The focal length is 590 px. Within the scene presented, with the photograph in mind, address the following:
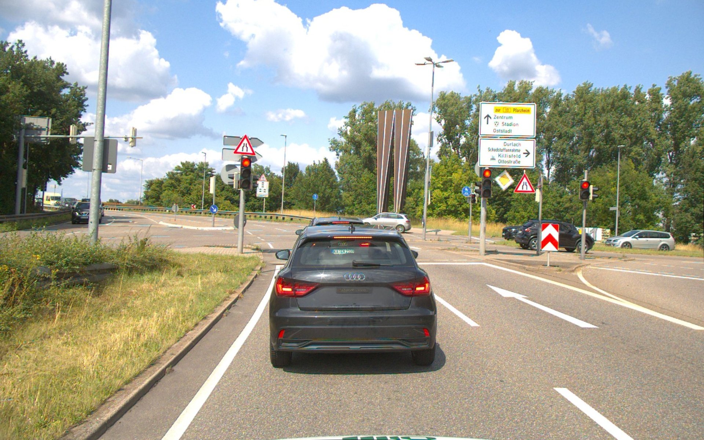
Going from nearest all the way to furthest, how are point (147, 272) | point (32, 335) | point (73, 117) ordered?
point (32, 335) < point (147, 272) < point (73, 117)

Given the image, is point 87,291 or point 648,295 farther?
point 648,295

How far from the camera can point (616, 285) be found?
44.8 ft

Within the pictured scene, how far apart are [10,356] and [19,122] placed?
36.0 metres

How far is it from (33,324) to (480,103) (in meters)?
19.9

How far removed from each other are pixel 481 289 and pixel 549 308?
8.25 feet

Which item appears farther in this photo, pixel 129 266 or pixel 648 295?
pixel 648 295

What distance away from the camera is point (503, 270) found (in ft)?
54.4

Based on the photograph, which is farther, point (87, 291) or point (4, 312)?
point (87, 291)

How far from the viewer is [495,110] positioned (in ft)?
77.4

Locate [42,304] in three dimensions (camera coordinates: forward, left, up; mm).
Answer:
(6984, 3722, -996)

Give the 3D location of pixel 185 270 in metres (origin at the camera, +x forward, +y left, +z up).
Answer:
(13.14, 3.82, -1.14)

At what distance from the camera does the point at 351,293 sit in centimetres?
553

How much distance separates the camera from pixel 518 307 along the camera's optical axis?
10.2 m

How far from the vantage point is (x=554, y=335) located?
7.81m

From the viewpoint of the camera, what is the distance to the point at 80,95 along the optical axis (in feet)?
175

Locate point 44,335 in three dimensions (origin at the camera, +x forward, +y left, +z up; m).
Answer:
(6.14, 3.24, -1.17)

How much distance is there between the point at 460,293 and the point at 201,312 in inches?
215

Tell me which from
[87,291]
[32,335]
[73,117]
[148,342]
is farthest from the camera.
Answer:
[73,117]

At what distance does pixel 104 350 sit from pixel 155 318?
2.13m

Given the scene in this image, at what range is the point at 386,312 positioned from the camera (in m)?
5.71

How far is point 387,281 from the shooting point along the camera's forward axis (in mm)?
5636

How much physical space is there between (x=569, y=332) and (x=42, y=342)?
21.1ft
